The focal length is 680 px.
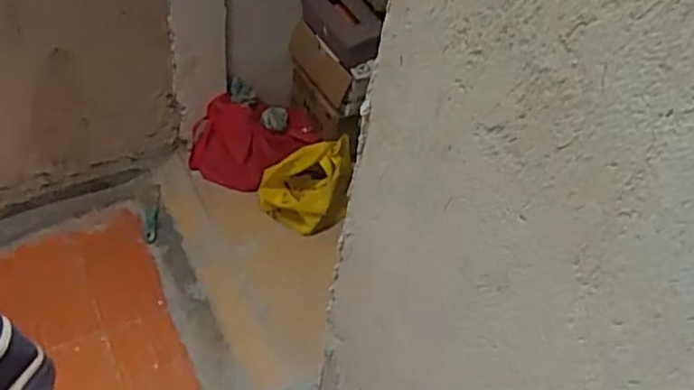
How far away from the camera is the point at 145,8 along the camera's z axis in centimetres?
152.7

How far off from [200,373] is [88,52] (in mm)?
801

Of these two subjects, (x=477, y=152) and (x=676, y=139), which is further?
(x=477, y=152)

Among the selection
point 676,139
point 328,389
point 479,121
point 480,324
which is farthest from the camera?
point 328,389

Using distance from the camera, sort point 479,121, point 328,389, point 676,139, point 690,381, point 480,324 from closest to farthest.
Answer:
1. point 676,139
2. point 690,381
3. point 479,121
4. point 480,324
5. point 328,389

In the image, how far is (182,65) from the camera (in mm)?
1751

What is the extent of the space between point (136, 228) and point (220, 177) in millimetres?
255

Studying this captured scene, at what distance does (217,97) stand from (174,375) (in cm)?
71.8

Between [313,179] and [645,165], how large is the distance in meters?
1.343

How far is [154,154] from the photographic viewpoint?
5.792ft

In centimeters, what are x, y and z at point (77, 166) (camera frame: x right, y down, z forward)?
(-68.0, -7.2, 171.2)

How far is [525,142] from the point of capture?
56.4 centimetres

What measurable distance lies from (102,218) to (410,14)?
51.17 inches

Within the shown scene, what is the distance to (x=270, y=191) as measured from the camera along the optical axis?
67.54 inches

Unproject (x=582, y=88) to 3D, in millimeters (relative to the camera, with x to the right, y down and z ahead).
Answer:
(170, -76, 489)

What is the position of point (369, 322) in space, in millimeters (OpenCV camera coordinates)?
(33, 189, 1002)

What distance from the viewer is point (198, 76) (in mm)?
1776

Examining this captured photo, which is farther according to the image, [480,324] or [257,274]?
[257,274]

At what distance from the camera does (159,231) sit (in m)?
1.729

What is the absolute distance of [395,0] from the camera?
670 mm

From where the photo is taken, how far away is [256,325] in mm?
1594

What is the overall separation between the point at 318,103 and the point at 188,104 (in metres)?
0.346

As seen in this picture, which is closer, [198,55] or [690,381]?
[690,381]
